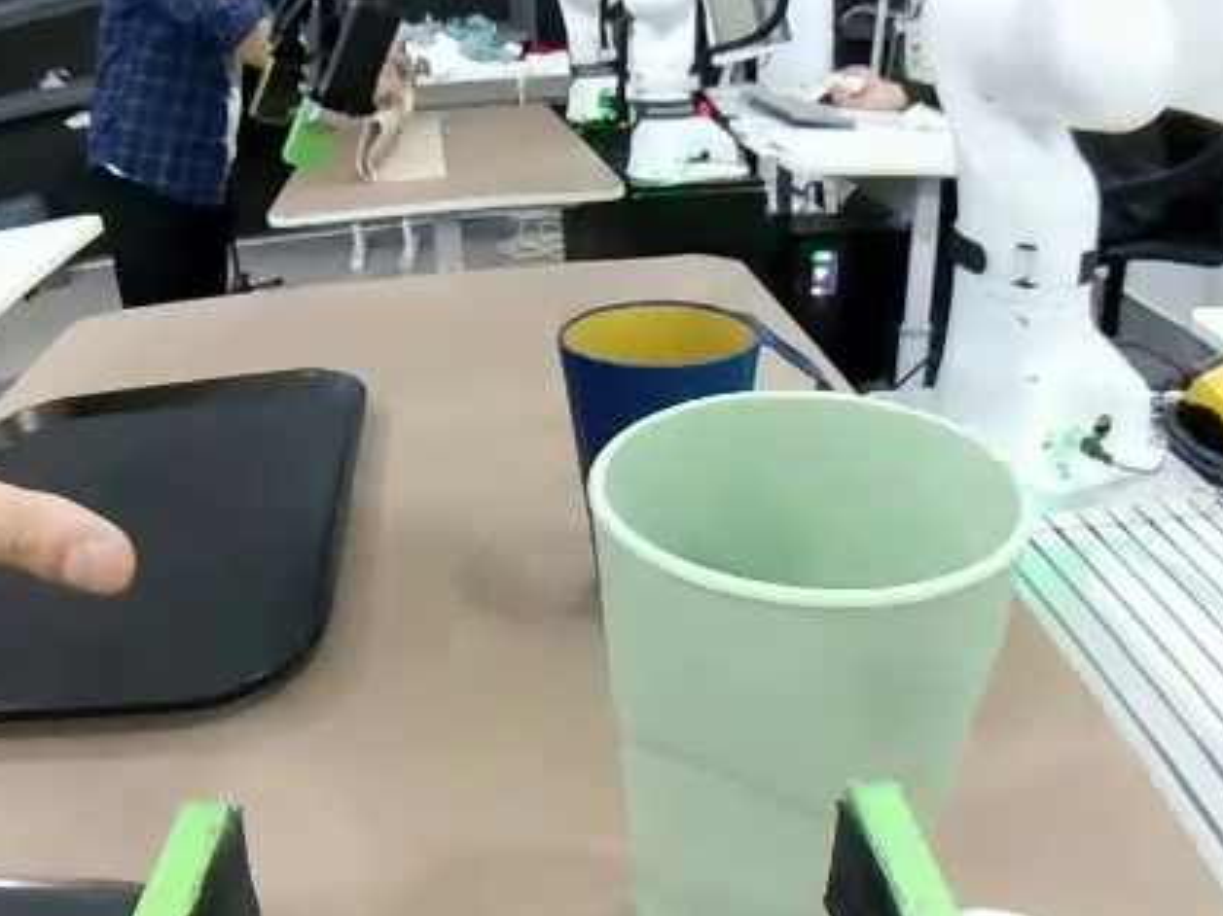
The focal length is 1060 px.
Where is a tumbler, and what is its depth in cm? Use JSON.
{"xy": [804, 707], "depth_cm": 18.2}
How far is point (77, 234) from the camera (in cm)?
126.1
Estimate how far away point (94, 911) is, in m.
0.299
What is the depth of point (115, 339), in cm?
83.7
